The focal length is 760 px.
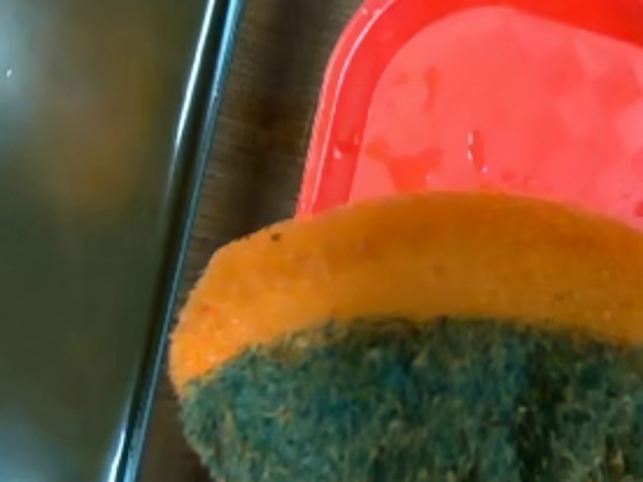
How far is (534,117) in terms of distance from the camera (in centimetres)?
20.5

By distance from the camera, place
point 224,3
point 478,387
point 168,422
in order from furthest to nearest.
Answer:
point 168,422 → point 224,3 → point 478,387

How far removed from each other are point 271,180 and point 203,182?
0.055 feet

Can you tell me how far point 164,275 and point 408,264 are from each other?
0.15 meters

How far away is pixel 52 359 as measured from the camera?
0.21 meters

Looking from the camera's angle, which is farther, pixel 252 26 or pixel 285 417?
pixel 252 26

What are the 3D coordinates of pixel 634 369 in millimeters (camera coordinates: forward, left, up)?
(61, -27, -11)

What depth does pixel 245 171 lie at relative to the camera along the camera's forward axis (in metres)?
0.21

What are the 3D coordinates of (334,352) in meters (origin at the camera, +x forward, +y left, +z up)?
(0.064, -0.001, -0.009)

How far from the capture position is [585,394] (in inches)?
2.41

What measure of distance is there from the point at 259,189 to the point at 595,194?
0.09 m

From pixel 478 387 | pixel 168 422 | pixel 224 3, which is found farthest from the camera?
pixel 168 422

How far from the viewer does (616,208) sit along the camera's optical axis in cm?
21.2

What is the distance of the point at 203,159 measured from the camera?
19.9 cm

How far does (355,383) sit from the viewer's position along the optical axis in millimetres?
64

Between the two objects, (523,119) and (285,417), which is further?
(523,119)

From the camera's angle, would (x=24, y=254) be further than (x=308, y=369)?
Yes

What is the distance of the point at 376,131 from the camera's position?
205 mm

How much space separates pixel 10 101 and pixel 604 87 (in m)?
0.15

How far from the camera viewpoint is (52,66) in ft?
0.65

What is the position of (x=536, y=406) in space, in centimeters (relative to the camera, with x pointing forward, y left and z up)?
(6.2, -1.8, -1.4)
